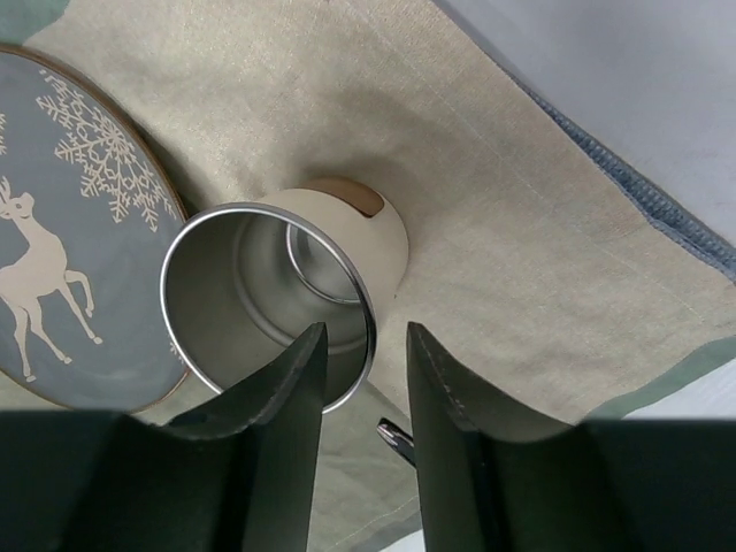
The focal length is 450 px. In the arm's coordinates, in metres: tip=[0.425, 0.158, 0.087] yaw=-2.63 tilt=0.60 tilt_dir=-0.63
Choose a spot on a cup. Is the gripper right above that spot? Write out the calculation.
Cup: pixel (257, 270)
Spot straight below the gripper: (395, 287)
Offset right in the picture ≈ -0.059 m
Offset up in the picture ≈ 0.006 m
Picture right, in the arm's axes = (cos(yaw), sin(yaw)) = (cos(-2.63), sin(-2.63)) = (-0.872, -0.490)
Picture up, in the arm's axes = (-sin(yaw), cos(yaw)) = (0.490, -0.872)
Move = offset right × picture right + offset up × picture up = -0.059 × (-0.872, -0.490) + 0.006 × (0.490, -0.872) = (0.054, 0.024) m
Goal = tip + move = (0.425, 0.158) + (0.054, 0.024) = (0.479, 0.182) m
Distance to move = √(0.054² + 0.024²) = 0.059 m
Lined up (within 0.02 m)? 0.059 ≥ 0.02, so no
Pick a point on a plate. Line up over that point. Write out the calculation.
Plate: pixel (93, 215)
Spot straight below the gripper: (395, 287)
Offset right in the picture ≈ -0.177 m
Offset up in the picture ≈ 0.018 m
Picture right, in the arm's axes = (cos(yaw), sin(yaw)) = (cos(-2.63), sin(-2.63)) = (-0.872, -0.490)
Picture up, in the arm's axes = (-sin(yaw), cos(yaw)) = (0.490, -0.872)
Move = offset right × picture right + offset up × picture up = -0.177 × (-0.872, -0.490) + 0.018 × (0.490, -0.872) = (0.163, 0.071) m
Goal = tip + move = (0.425, 0.158) + (0.163, 0.071) = (0.588, 0.229) m
Distance to move = √(0.163² + 0.071²) = 0.178 m
Lined up before moving (within 0.02 m)? 0.178 ≥ 0.02, so no
